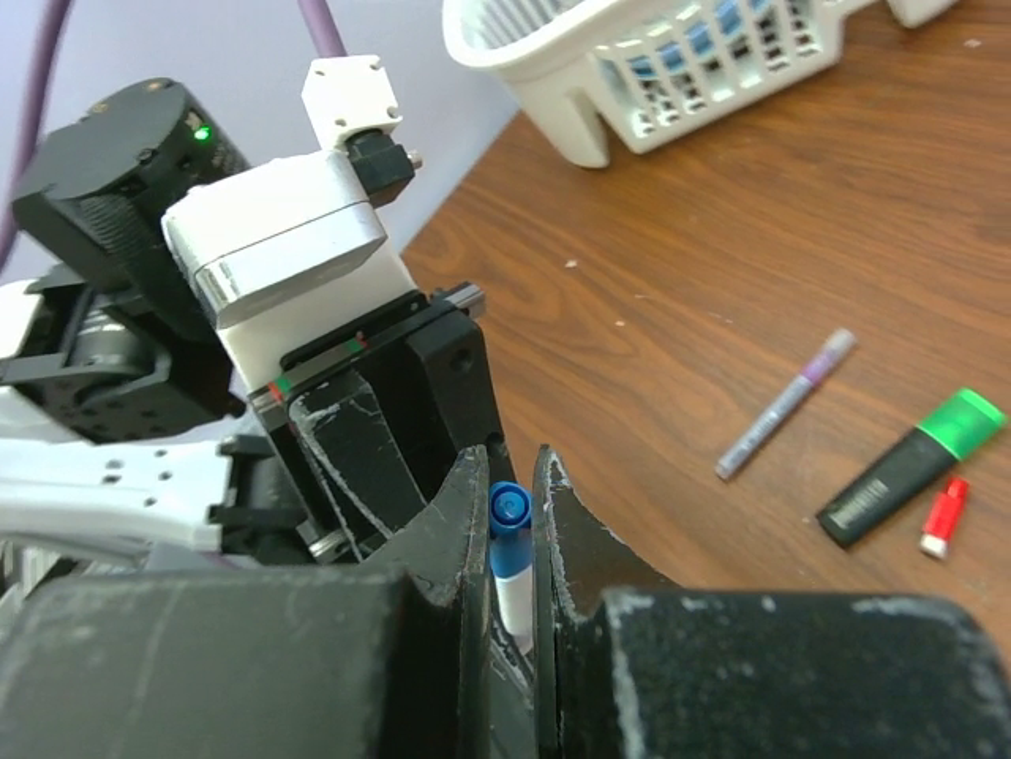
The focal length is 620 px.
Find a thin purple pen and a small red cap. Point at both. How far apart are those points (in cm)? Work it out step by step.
Thin purple pen: at (785, 404), depth ≈ 38.4 cm
Small red cap: at (947, 516), depth ≈ 31.2 cm
Difference across the image ≈ 7.6 cm
Depth difference = 38.4 - 31.2 = 7.2 cm
Straight-line distance = √(difference across the image² + depth difference²) = √(7.6² + 7.2²) = 10.5 cm
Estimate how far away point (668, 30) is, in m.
0.436
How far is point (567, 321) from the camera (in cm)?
52.2
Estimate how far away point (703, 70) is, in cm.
47.4
